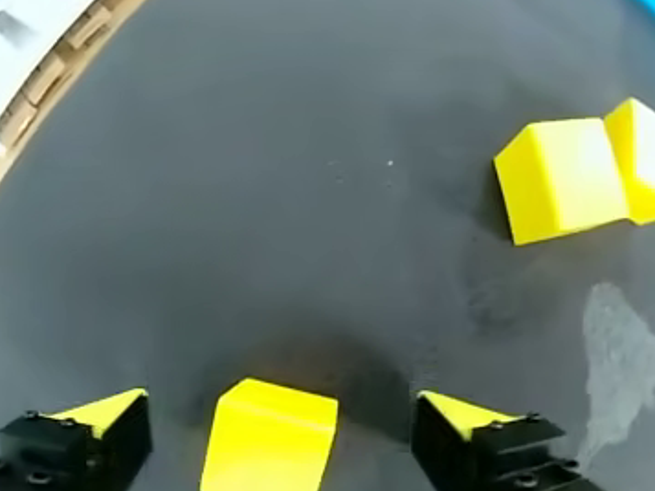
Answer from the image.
<question>Estimate the distance between the camera and the yellow cube @ (268, 449). No need to be exact.</question>
<answer>0.08 m</answer>
<question>Depth reading at the spot at pixel (410, 248)? No need to be exact.</question>
<answer>0.12 m</answer>
<question>Tell me the distance from the viewpoint to the spot at pixel (432, 229). No need to be exact.</question>
<answer>0.12 m</answer>
<question>Depth to the spot at pixel (333, 19), please. No need to be exact.</question>
<answer>0.13 m</answer>
